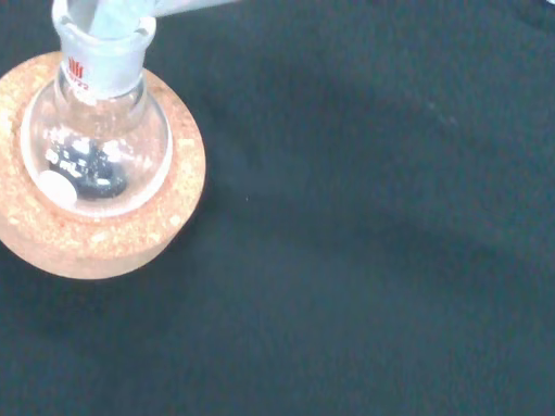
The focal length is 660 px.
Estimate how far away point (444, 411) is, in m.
0.278
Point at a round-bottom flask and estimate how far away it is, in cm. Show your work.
Pixel: (97, 147)
Edges: (37, 94), (170, 129)
Span in pixels = sqrt((170 - 37)^2 + (129 - 94)^2) = 138 px
Physical span: about 4.4 cm
Distance = focal length * physical span / span in pixels = 660 * 4.4 / 138 = 21.0 cm
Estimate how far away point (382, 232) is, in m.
0.294
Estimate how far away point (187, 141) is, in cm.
24.2
